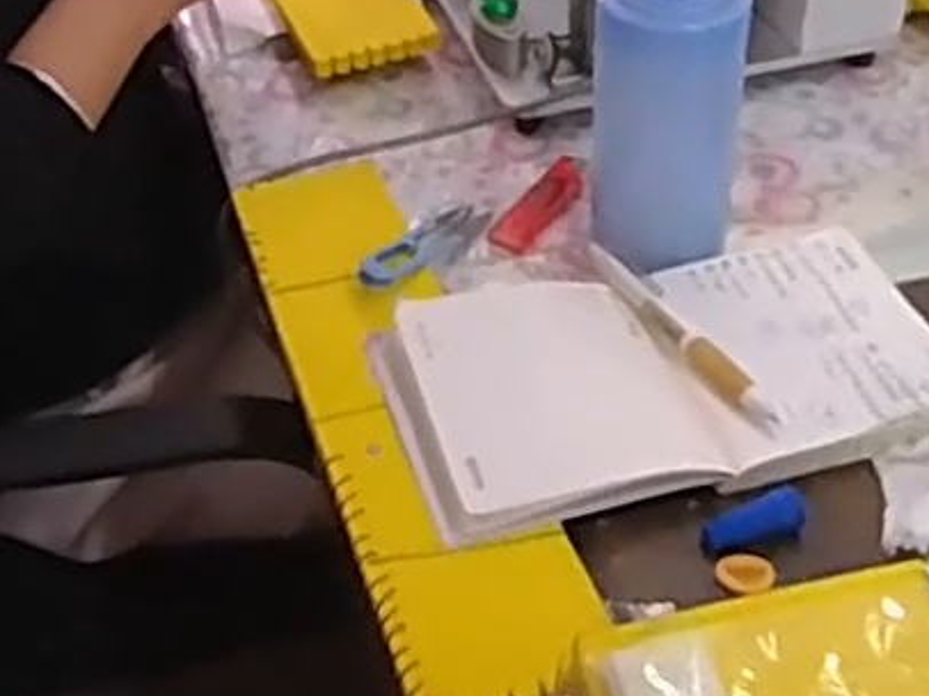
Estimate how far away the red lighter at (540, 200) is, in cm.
73.7
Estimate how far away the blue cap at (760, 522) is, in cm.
55.8
